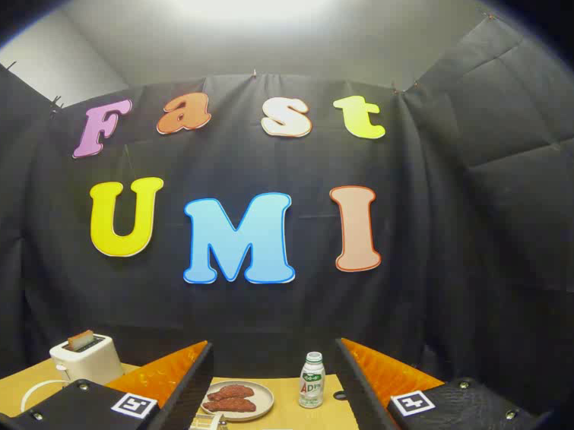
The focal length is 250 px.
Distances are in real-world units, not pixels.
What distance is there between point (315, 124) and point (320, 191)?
29.2 centimetres

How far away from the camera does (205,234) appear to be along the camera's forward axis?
2.348ft

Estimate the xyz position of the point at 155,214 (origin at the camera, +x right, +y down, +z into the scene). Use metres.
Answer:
(-0.420, -0.012, 0.723)

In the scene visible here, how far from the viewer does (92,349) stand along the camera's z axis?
40.3 cm

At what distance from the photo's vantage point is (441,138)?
0.750 meters

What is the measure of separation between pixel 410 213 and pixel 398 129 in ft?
1.285

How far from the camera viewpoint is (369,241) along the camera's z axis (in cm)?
73.9

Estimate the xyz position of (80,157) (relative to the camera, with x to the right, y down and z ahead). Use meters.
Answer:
(-0.843, -0.316, 0.748)

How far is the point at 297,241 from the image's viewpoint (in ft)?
2.374

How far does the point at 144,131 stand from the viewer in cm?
78.9

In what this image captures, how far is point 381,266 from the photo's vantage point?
732 millimetres

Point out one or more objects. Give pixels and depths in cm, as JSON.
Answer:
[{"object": "small white bottle", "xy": [312, 380], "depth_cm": 43.1}, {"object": "white toaster", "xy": [87, 355], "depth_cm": 36.8}]

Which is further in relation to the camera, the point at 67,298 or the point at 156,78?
the point at 156,78

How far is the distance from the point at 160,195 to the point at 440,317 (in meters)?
1.048

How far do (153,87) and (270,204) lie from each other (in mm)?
825

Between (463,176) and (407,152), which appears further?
(407,152)

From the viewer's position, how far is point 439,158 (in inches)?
30.33

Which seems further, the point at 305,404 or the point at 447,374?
the point at 447,374
